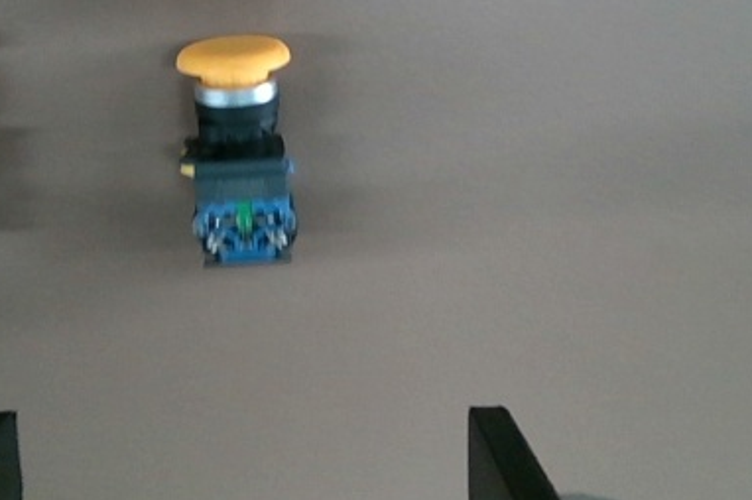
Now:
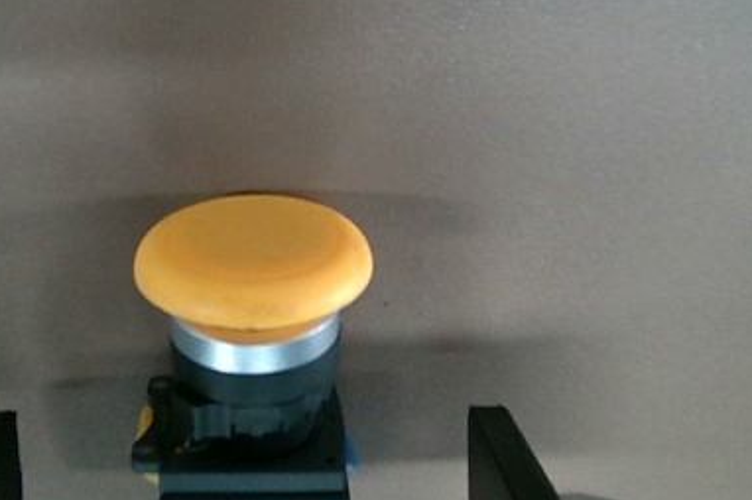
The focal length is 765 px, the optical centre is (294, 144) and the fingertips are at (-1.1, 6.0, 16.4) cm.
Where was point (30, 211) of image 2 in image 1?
[116, 51]
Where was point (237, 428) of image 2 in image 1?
[230, 137]
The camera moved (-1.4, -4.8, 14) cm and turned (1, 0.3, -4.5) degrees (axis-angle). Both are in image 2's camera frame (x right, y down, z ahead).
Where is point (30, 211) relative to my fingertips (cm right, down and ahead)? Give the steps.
Match in image 1: (116, 51)
Lens distortion: small
With the camera's turn undone = (116, 51) rotated by (-1, -0.3, 4.5) degrees = (119, 51)
Parallax in y = 51 - 211 = -160 px
Pixels from centre = 51 - 144 = -93 px
Depth = (focal length × move down - pixels from centre × move ahead) / parallax = (765 × (-4.8) - (-93) × 14) / (-160) = (-3672 - (-1302)) / (-160) = -2370 / (-160) = 14.8 cm
Right of the camera = (x - centre x) × depth / focal length = (30 - 294) × 14.8 / 765 = -5.1 cm
Down from the camera = (y - centre y) × depth / focal length = (211 - 144) × 14.8 / 765 = 1.3 cm
Offset = (right, down, depth) - fingertips = (-5.1, 1.3, 14.8) - (-1.1, 6.0, 16.4) = (-4.0, -4.7, -1.6) cm
Between the fingers? no
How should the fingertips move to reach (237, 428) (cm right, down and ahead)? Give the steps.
Match in image 1: (230, 137)
Lens distortion: small
With the camera's turn undone = (230, 137) rotated by (-1, -0.3, 4.5) degrees = (226, 145)
Parallax in y = 145 - 428 = -283 px
Pixels from centre = 145 - 144 = 1 px
Depth = (focal length × move down - pixels from centre × move ahead) / parallax = (765 × (-4.8) - 1 × 14) / (-283) = (-3672 - 14) / (-283) = -3686 / (-283) = 13.0 cm
Right of the camera = (x - centre x) × depth / focal length = (237 - 294) × 13.0 / 765 = -1.0 cm
Down from the camera = (y - centre y) × depth / focal length = (428 - 144) × 13.0 / 765 = 4.8 cm
Offset = (right, down, depth) - fingertips = (-1.0, 4.8, 13.0) - (-1.1, 6.0, 16.4) = (0.1, -1.2, -3.4) cm
Between the fingers? maybe
